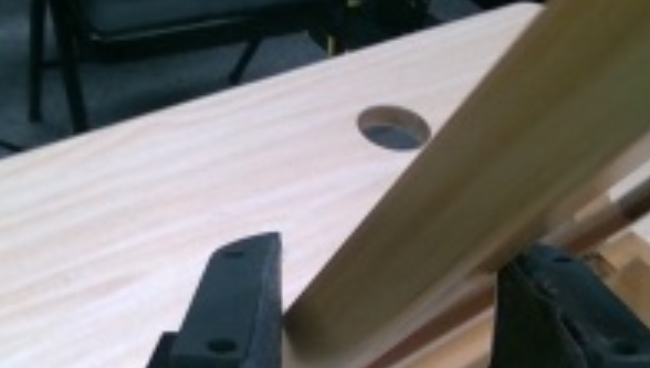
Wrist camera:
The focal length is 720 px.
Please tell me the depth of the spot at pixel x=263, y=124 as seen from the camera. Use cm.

46.7 centimeters

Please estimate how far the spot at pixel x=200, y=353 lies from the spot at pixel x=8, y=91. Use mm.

1536 millimeters

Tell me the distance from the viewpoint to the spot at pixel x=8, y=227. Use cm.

37.2 centimeters

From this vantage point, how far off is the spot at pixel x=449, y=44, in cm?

57.8 centimeters

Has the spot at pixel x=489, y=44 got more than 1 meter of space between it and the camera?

no

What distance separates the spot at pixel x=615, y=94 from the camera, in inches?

2.4 inches

